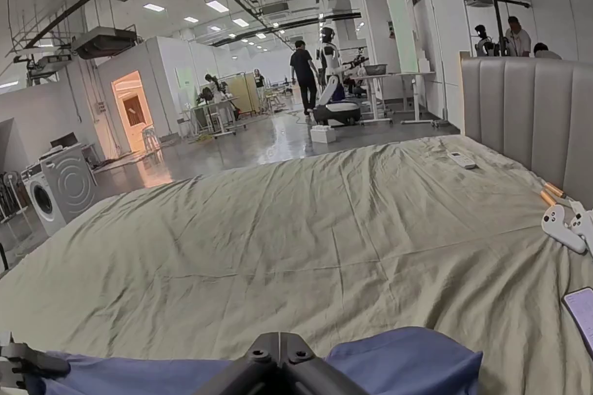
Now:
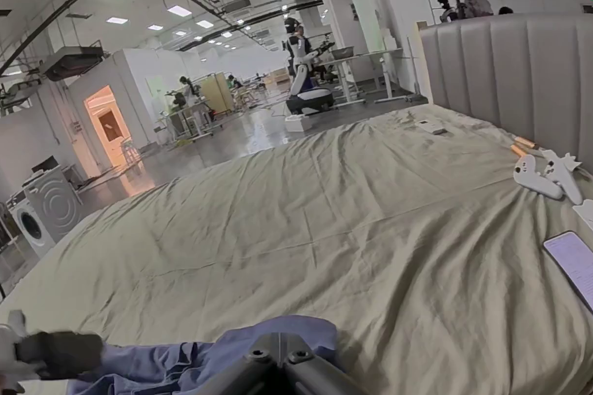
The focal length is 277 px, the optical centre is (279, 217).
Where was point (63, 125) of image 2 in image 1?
[88, 103]
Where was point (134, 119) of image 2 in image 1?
[159, 108]
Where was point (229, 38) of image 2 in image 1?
[262, 39]
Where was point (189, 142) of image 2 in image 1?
[211, 137]
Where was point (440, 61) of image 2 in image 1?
[479, 95]
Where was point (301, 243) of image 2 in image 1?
[329, 266]
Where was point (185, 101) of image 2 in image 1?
[212, 97]
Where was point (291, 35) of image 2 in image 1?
[326, 45]
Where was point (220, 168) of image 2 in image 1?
[246, 172]
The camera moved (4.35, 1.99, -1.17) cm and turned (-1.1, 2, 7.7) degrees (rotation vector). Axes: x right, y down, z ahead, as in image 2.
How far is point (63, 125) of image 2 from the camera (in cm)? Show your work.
Match in image 1: (88, 103)
Lens distortion: too large to triangulate
Estimated depth ~ 577.1 cm
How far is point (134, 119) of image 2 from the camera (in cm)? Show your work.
Match in image 1: (159, 108)
Lens distortion: too large to triangulate
Estimated depth ~ 645.8 cm
